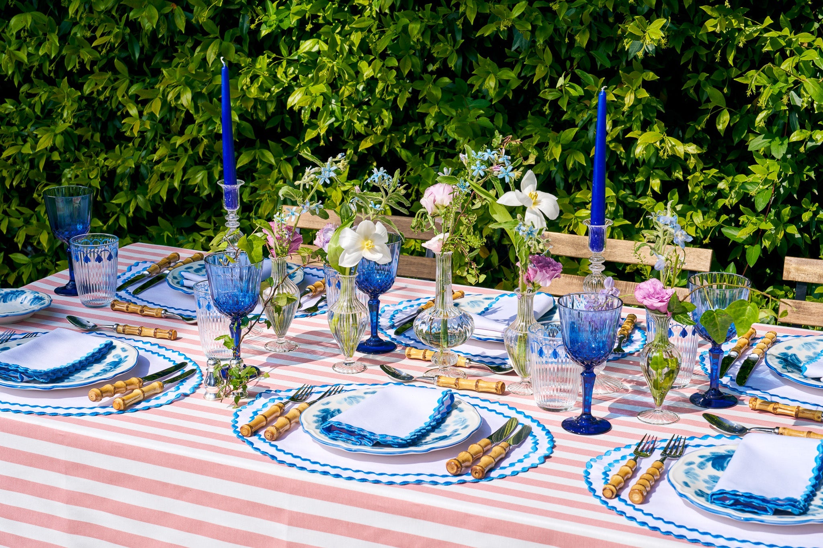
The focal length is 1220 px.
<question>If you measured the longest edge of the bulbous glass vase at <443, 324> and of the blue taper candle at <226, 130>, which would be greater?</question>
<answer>the blue taper candle</answer>
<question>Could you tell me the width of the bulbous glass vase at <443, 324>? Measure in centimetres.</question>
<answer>about 9 cm</answer>
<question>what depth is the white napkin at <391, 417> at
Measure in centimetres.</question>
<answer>about 158 cm</answer>
